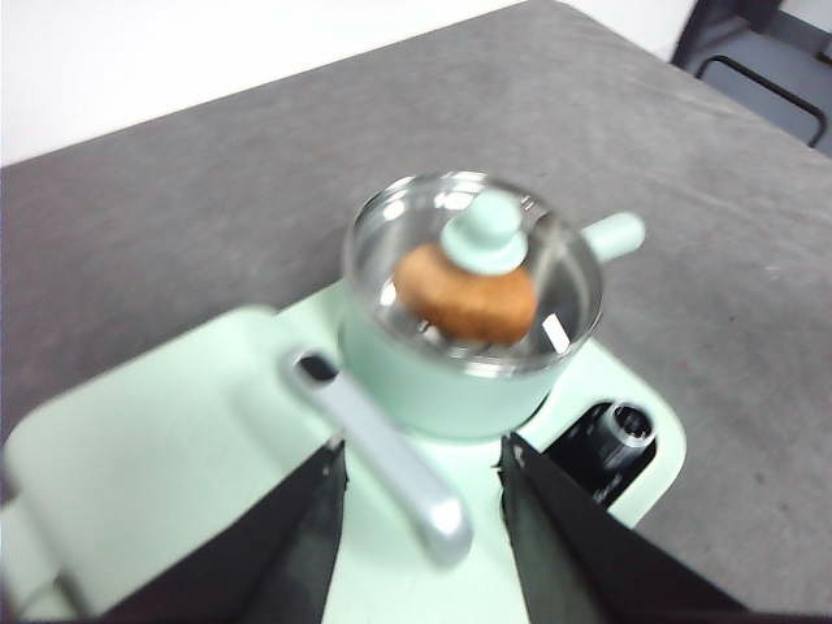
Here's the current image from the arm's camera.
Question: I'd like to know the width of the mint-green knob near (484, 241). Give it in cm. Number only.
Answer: 4.4

